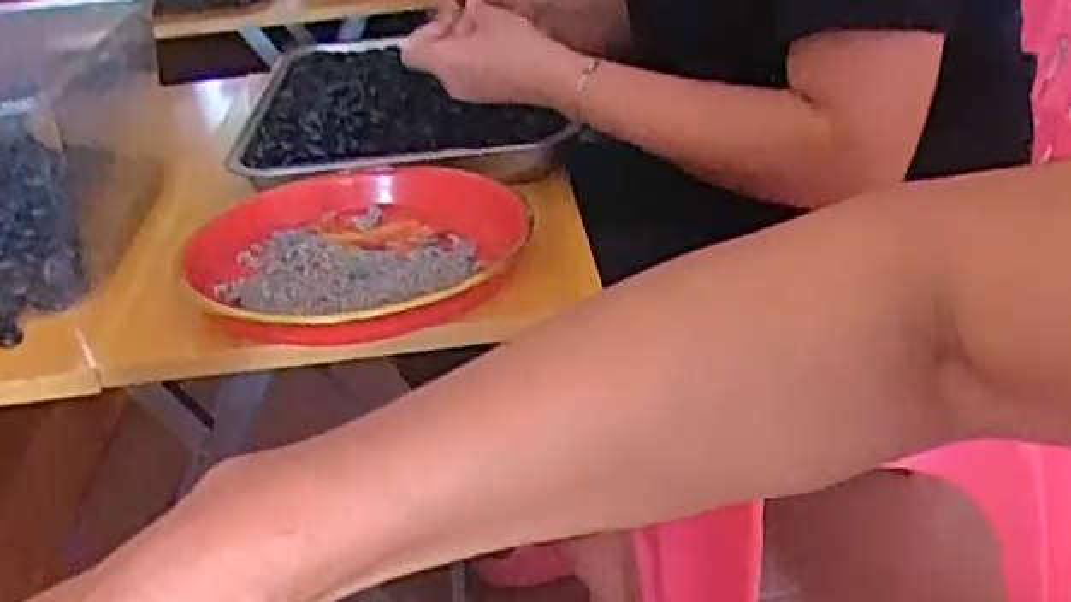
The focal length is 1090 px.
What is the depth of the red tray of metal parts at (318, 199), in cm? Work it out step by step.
Edges: (183, 275), (530, 232)
Real size ≈ 22.1 cm
Size in the image = √((530 − 183)² + (275 − 232)²) = 350 px
Distance = focal length × real size ÷ size in the image = 1090 × 22.1 ÷ 350 = 68.8 cm
